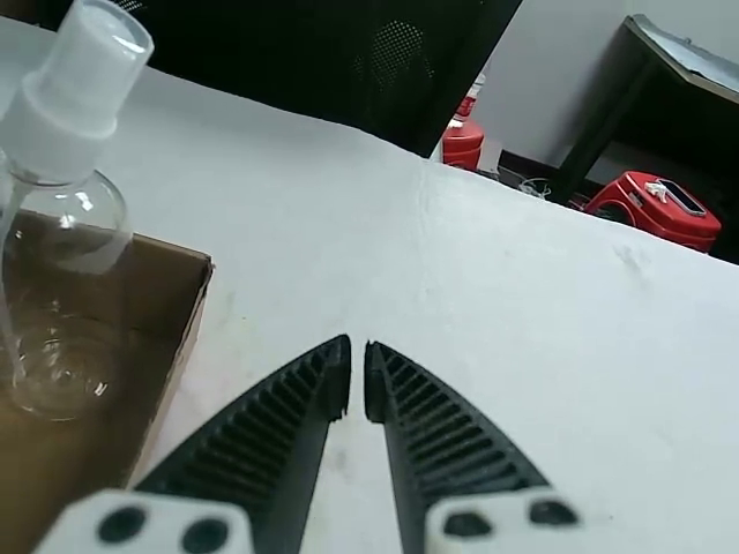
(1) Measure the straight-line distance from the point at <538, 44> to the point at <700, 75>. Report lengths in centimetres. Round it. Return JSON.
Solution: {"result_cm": 58}
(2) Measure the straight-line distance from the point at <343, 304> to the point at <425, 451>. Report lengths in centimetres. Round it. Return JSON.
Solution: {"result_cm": 20}
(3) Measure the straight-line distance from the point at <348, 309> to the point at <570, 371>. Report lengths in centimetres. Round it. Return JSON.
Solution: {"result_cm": 14}
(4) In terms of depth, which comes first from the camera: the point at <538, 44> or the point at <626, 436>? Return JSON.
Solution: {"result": "point at <626, 436>"}
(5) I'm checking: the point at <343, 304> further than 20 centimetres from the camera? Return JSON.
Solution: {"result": true}
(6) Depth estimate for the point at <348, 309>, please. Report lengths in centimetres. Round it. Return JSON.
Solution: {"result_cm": 29}
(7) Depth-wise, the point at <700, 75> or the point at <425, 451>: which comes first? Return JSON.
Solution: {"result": "point at <425, 451>"}
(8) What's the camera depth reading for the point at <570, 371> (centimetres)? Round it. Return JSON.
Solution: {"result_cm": 32}
